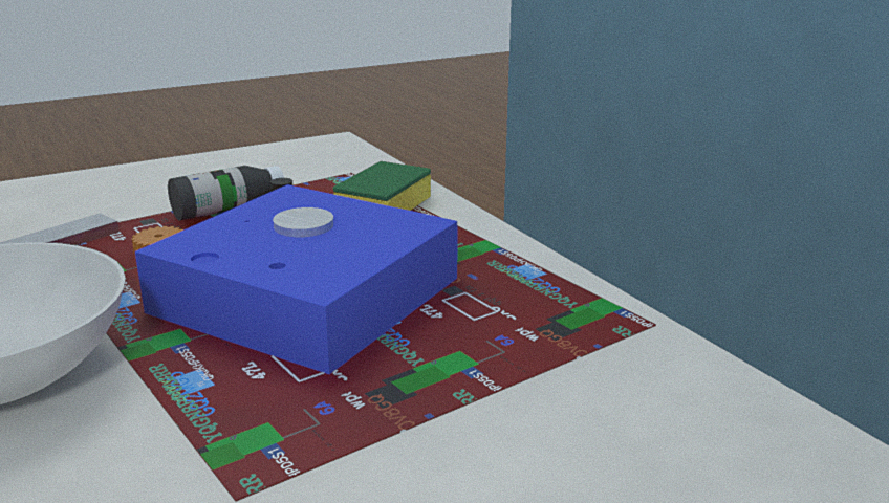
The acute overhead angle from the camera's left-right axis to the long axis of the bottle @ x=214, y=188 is 34 deg.
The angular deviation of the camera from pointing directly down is 67 deg.
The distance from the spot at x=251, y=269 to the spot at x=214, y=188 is 26.1cm.
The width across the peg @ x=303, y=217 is 5.0cm.
